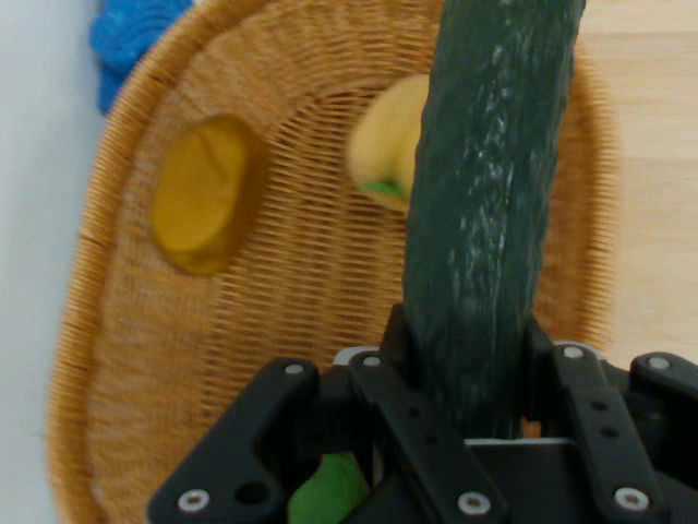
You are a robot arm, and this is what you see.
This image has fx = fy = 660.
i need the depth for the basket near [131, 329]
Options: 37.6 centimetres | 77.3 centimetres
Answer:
37.6 centimetres
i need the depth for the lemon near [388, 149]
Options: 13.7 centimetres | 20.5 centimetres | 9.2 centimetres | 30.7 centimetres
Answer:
30.7 centimetres
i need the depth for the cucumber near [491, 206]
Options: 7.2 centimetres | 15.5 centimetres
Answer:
15.5 centimetres
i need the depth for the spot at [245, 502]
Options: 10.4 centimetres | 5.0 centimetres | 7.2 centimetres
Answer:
10.4 centimetres
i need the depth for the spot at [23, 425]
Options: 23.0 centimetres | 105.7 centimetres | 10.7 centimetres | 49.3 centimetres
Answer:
49.3 centimetres
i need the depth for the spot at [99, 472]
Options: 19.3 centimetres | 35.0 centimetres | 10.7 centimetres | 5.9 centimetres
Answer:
35.0 centimetres
